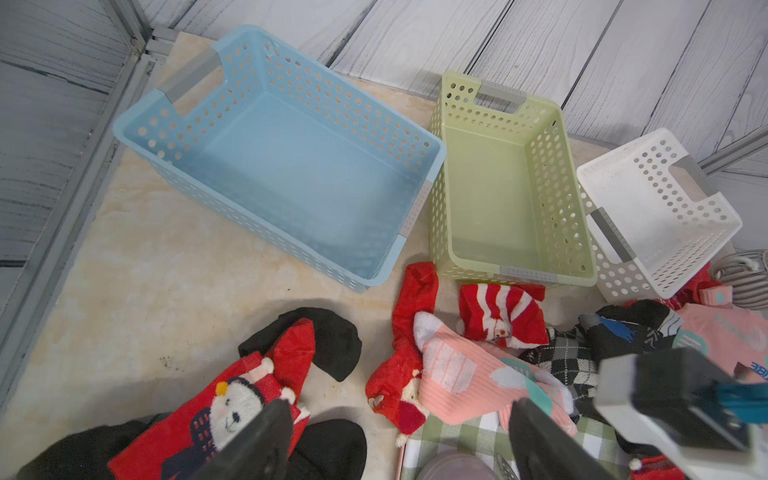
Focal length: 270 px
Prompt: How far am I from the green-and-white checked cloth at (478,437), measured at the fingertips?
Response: roughly 28 centimeters

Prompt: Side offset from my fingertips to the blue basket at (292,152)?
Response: left by 14 centimeters

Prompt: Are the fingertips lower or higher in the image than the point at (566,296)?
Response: lower

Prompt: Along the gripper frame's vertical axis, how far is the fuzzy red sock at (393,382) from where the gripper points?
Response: down by 15 centimeters

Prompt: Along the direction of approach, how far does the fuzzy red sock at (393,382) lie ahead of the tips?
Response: roughly 13 centimeters

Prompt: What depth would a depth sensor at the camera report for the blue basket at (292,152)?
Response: roughly 38 centimeters

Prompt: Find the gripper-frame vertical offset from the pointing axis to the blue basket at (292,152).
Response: up by 4 centimeters

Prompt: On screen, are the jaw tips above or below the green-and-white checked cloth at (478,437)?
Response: above

